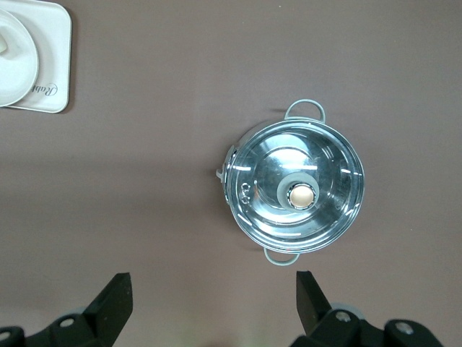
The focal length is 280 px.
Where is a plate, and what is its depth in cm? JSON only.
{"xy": [14, 69], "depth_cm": 59.2}
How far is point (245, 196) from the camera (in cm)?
51.0
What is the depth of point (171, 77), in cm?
59.4
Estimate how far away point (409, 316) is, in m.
0.67
